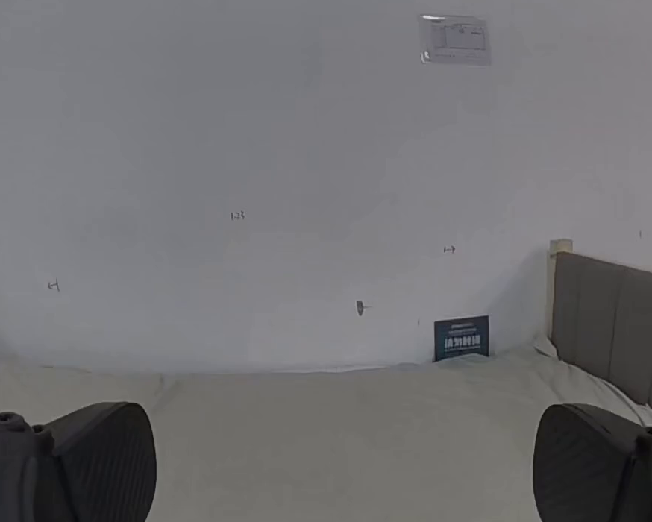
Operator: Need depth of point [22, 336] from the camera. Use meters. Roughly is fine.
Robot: 1.22 meters
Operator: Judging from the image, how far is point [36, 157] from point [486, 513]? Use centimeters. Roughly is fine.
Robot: 150 centimeters
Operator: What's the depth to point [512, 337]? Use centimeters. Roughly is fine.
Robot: 126 centimeters
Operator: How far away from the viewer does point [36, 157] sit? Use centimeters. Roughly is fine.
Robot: 114 centimeters
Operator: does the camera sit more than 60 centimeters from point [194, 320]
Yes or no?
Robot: yes
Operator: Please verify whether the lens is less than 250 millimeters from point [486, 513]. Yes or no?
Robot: no
